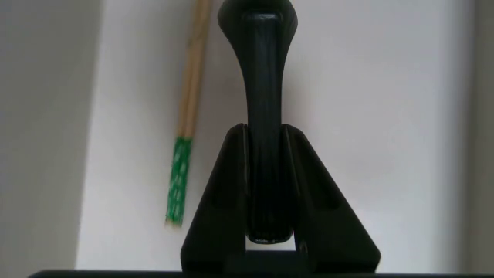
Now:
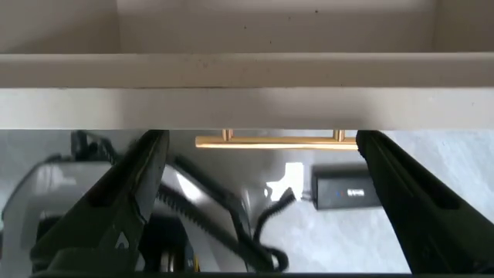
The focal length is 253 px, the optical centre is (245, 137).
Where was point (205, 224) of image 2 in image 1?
out of view
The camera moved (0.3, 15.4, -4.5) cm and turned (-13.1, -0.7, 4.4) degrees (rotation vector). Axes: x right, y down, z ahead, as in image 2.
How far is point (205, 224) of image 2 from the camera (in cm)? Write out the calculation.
In image 1: out of view, so can't triangulate
Estimated depth ≈ 42.0 cm
